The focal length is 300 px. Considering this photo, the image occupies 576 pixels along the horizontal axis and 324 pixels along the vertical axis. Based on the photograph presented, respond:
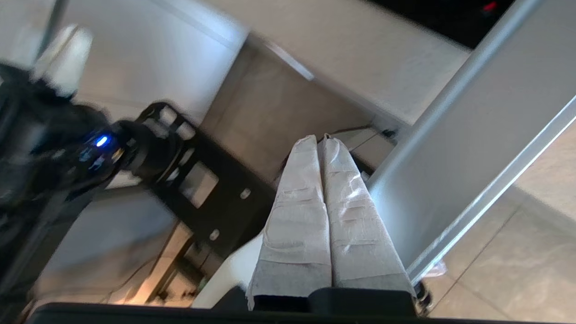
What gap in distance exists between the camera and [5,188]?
315 millimetres

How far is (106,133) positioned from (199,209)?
175 millimetres

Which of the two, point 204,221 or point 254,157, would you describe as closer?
point 204,221

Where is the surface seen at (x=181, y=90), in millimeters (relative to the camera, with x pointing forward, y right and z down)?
(1126, -405, -273)

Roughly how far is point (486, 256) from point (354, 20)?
1.02m

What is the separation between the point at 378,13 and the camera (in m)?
0.35

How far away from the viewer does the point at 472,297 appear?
102.9cm

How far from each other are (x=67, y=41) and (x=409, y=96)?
371mm

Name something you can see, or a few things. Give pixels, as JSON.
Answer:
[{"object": "long silver panel", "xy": [457, 158]}, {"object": "small blue light", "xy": [102, 141]}]

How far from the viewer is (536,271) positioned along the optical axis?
3.110 ft

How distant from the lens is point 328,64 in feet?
1.24

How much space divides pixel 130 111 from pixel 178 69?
0.22 metres

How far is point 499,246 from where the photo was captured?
39.07 inches

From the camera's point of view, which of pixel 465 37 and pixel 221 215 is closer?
pixel 465 37

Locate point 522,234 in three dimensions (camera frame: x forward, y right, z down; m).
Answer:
(0.959, 0.775, 0.239)

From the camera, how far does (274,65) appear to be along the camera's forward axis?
4.077 feet

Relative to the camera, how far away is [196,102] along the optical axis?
1.23 m
